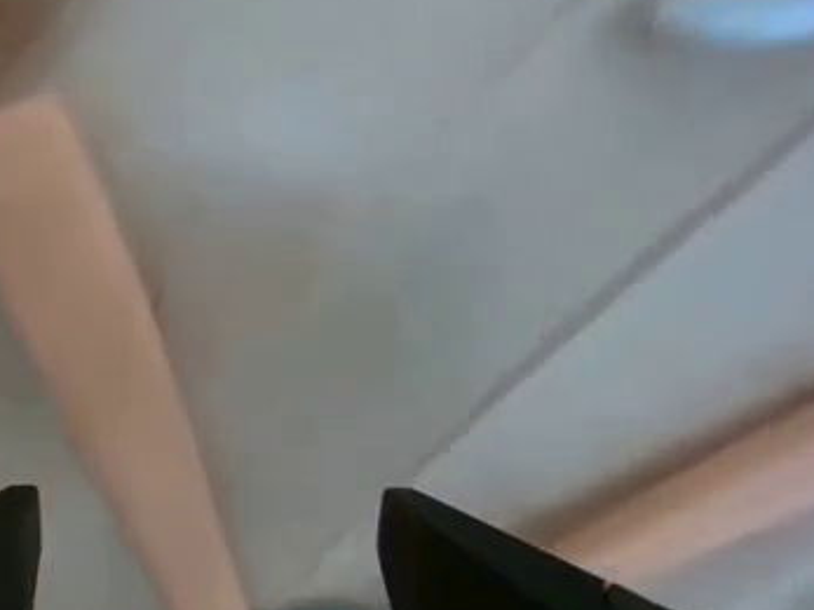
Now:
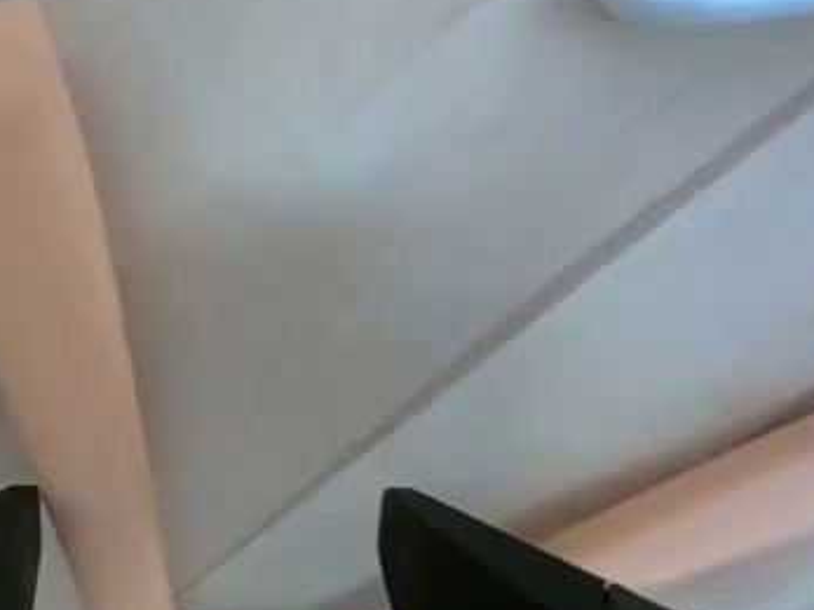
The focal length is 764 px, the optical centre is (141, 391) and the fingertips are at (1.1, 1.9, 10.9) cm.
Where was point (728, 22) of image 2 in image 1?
[765, 47]
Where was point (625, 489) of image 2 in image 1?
[665, 469]
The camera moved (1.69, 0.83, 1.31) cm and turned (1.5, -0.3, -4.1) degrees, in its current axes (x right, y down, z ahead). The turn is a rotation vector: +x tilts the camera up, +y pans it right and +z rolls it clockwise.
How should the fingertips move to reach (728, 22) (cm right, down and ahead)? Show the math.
Match in image 1: (765, 47)
Lens distortion: small
Corrected for the turn = (765, 47) rotated by (-1.5, 0.3, 4.1) degrees = (787, 114)
Disparity in y = 114 - 22 = 92 px
Pixels from centre = 114 - 391 = -277 px
Depth = (focal length * move down - pixels from centre * move ahead) / disparity = (764 * 0.83 - (-277) * 1.31) / 92 = (634.12 - (-362.87)) / 92 = 996.99 / 92 = 10.8 cm
Right of the camera = (x - centre x) * depth / focal length = (728 - 141) * 10.8 / 764 = 8.3 cm
Down from the camera = (y - centre y) * depth / focal length = (22 - 391) * 10.8 / 764 = -5.2 cm
Offset = (right, down, depth) - fingertips = (8.3, -5.2, 10.8) - (1.1, 1.9, 10.9) = (7.2, -7.1, -0.1) cm
Between the fingers? no
